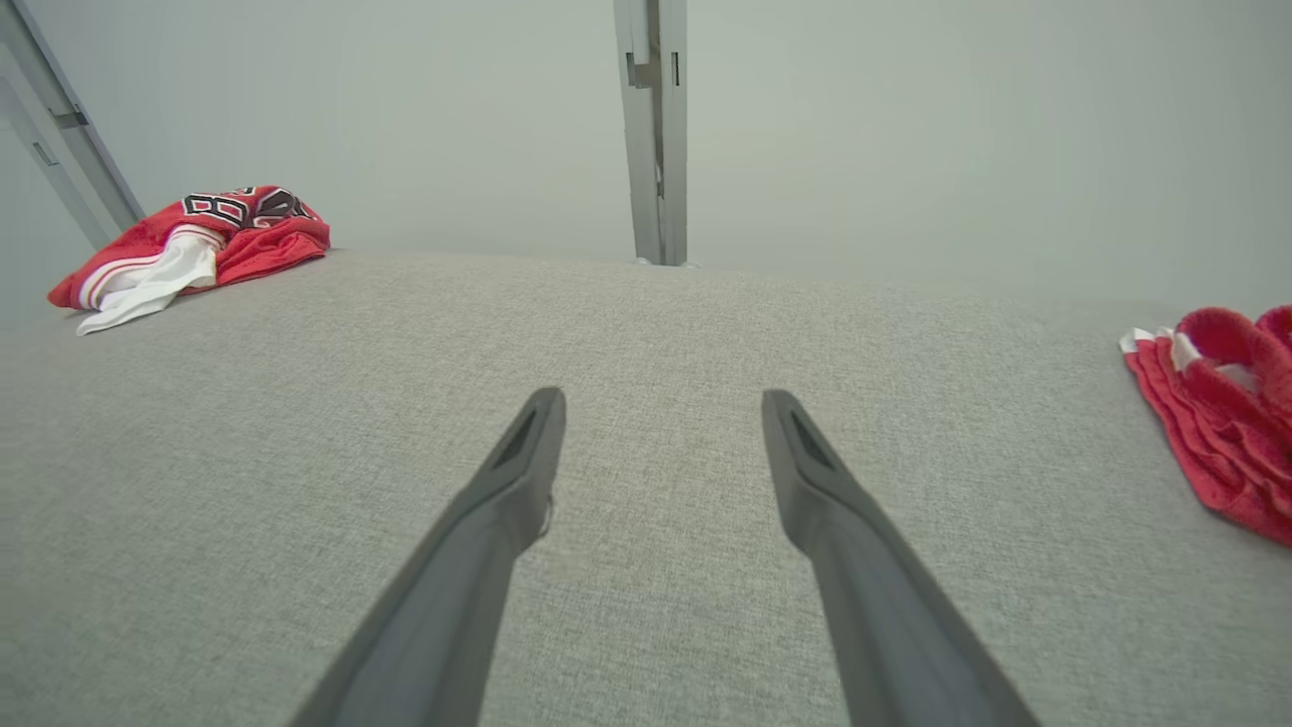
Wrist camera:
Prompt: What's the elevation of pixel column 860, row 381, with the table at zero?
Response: 0 mm

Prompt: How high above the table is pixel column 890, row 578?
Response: 114 mm

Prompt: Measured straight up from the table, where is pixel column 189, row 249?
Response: 23 mm

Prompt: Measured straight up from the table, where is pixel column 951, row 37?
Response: 119 mm

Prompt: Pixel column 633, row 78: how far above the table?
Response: 85 mm

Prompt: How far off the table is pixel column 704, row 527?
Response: 0 mm

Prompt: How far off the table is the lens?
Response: 178 mm

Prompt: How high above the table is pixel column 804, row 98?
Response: 60 mm

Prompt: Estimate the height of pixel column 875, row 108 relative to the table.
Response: 49 mm

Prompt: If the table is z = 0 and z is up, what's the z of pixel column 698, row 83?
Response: 78 mm

